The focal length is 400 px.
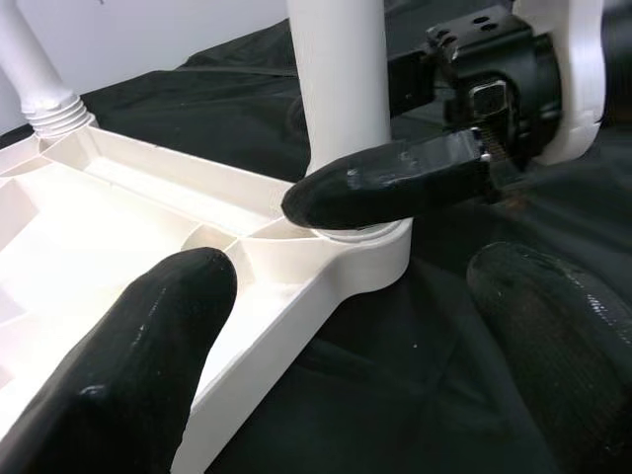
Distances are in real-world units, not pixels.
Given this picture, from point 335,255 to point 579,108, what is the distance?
0.351ft

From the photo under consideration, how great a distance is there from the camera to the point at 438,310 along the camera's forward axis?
195 mm

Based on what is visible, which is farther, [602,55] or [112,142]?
[112,142]

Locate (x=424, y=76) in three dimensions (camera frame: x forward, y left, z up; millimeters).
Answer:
(184, -46, 71)

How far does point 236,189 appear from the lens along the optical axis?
0.26 metres

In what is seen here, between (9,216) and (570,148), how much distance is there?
1.107ft

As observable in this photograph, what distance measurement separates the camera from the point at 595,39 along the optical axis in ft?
0.43

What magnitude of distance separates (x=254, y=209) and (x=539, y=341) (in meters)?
0.20

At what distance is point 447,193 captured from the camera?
0.13 m

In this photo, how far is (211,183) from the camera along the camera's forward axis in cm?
27.1

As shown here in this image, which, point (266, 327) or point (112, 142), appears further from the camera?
point (112, 142)

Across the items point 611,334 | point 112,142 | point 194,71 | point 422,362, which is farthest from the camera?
point 194,71

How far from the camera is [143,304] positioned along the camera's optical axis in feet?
0.23

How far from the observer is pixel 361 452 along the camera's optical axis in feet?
0.50

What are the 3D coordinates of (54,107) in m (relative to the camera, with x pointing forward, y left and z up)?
(0.318, 0.212, 0.100)

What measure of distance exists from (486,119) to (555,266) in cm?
8.5

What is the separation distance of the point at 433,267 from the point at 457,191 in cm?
9.1

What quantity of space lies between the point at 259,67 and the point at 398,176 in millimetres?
435

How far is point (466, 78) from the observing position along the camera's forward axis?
0.475ft

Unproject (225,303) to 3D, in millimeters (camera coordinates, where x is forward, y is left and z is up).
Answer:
(92, 22, -16)

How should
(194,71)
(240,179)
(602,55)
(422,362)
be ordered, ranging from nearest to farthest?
(602,55) → (422,362) → (240,179) → (194,71)

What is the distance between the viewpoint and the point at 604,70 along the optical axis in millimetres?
134

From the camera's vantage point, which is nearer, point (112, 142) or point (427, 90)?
point (427, 90)
